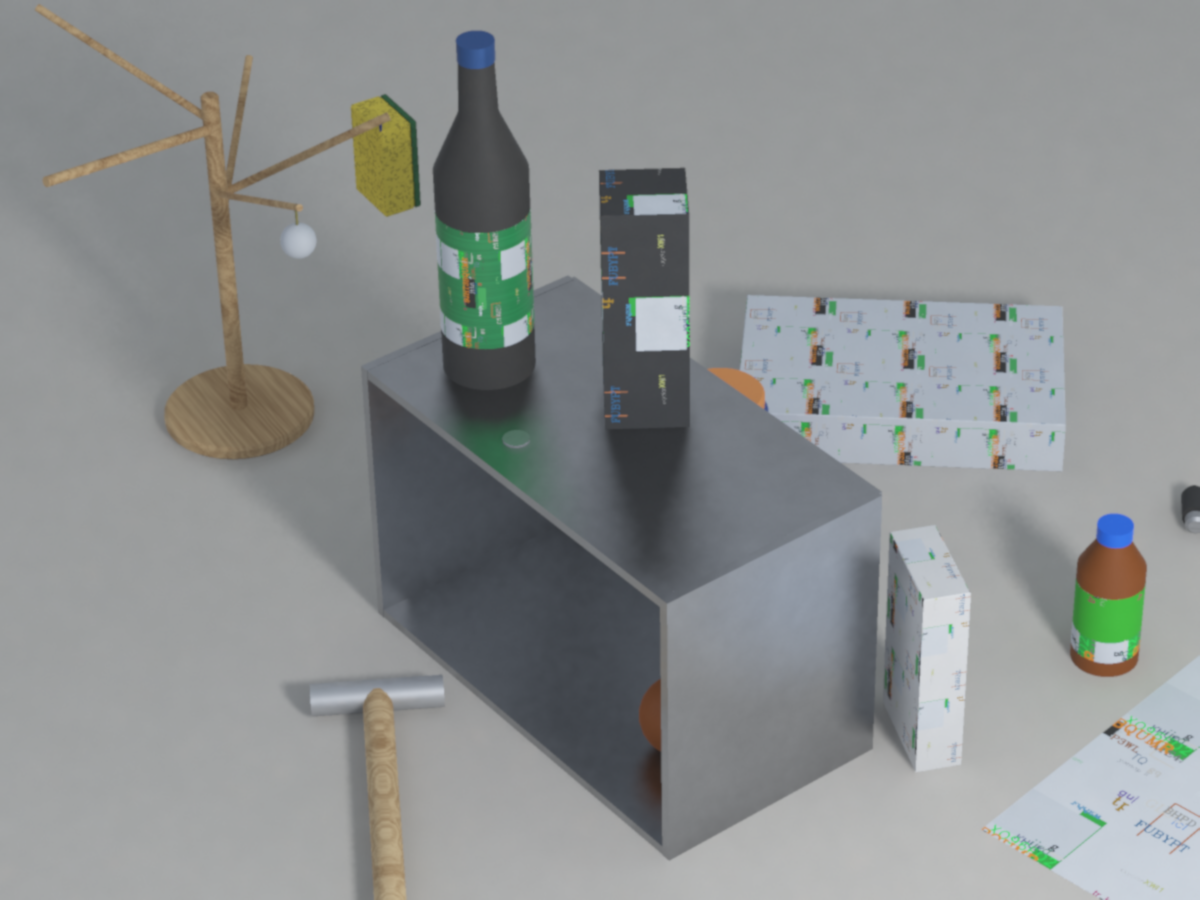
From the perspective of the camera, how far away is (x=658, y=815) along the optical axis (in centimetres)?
279.3

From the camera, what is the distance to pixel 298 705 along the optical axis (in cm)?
292.3

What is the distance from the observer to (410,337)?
335.9cm

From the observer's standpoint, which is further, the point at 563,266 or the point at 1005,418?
the point at 563,266

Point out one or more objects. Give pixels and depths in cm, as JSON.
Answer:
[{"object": "coin", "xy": [516, 438], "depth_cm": 278.0}, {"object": "bottle", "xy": [1109, 600], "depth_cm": 288.6}]

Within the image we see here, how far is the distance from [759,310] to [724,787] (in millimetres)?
663

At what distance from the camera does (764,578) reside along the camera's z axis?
2669 mm

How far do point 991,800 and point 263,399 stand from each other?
2.733ft

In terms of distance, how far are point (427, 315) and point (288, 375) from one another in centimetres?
17.2

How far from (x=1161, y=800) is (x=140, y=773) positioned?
2.702ft

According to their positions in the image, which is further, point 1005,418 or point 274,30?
point 274,30

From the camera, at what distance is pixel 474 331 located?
2.81 meters

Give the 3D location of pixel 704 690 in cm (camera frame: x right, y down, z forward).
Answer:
(8.0, 18.4, 268.8)

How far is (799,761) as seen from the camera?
2.81 meters

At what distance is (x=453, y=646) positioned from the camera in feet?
9.74

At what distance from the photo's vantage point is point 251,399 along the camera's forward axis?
3.26 metres

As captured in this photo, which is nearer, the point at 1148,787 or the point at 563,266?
the point at 1148,787

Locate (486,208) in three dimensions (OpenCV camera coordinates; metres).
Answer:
(-0.088, -0.188, 2.736)
